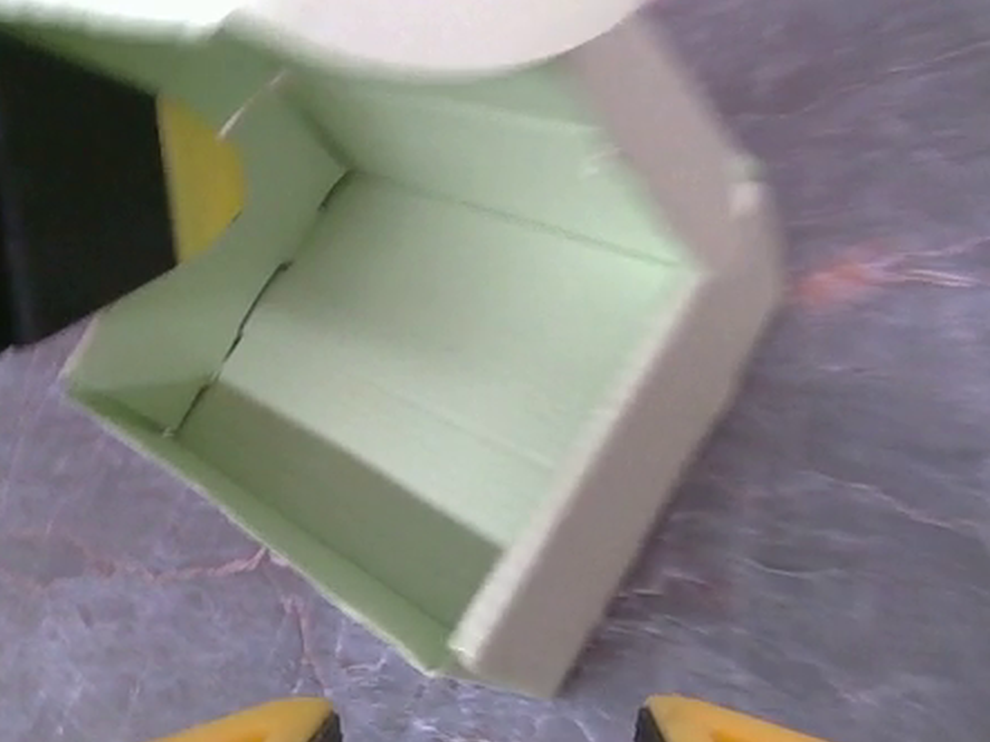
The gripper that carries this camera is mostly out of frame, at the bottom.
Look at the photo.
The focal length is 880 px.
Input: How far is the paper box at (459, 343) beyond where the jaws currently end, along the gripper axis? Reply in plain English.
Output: About 6 inches, forward only.
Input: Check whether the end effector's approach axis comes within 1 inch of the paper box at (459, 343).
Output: yes
